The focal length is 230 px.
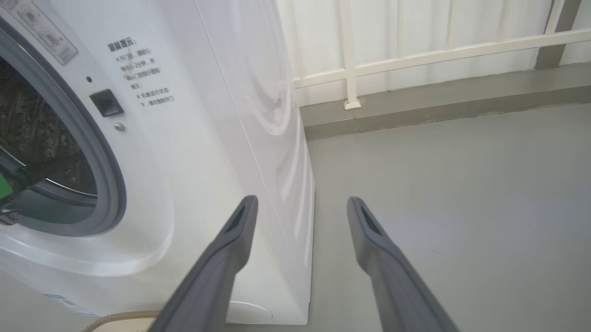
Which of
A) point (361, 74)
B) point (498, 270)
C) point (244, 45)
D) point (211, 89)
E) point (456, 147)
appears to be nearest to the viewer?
point (211, 89)

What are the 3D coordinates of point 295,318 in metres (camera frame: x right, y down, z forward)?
(0.003, 0.255, 0.382)

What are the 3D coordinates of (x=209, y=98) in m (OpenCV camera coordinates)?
(-0.066, -0.054, 0.178)

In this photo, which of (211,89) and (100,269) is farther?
(100,269)

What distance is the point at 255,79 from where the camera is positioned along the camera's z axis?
279 mm

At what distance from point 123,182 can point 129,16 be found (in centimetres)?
18.6

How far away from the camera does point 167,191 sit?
22.8cm

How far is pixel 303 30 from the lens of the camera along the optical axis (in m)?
0.857

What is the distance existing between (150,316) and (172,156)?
332mm

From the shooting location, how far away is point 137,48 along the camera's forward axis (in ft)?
0.483

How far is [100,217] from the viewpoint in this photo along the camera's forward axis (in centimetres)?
29.6

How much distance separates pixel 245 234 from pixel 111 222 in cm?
32.4

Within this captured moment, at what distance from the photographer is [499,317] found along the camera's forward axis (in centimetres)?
36.8

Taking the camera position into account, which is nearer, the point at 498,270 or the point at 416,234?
the point at 498,270

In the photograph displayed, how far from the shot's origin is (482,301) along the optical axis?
394 mm

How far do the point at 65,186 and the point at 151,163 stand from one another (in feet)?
0.986

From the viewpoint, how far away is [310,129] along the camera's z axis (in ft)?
3.190

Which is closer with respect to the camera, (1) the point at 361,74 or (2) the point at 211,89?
(2) the point at 211,89

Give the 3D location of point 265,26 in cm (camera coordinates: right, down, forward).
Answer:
(-4.5, -22.7, 35.9)

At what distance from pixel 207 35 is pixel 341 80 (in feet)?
2.910

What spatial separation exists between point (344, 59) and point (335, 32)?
103 mm

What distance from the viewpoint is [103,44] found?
14.7 centimetres

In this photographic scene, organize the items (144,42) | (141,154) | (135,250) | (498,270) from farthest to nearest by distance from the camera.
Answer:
(498,270)
(135,250)
(141,154)
(144,42)
